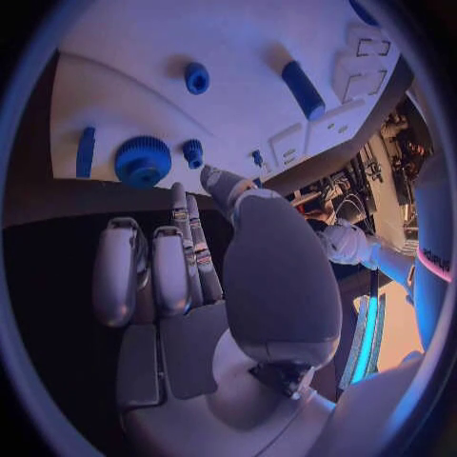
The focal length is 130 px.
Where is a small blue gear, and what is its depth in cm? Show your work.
Location: (193, 149)
Opposite edges: (192, 139), (192, 168)
Size in pixels = 168 - 139 = 29 px
Real size ≈ 2.7 cm
Distance = focal length * real size / size in pixels = 130 * 2.7 / 29 = 12.1 cm
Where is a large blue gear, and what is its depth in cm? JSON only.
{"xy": [143, 160], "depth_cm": 10.1}
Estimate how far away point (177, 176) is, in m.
0.177
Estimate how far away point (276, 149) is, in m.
0.180
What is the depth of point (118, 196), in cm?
15.6
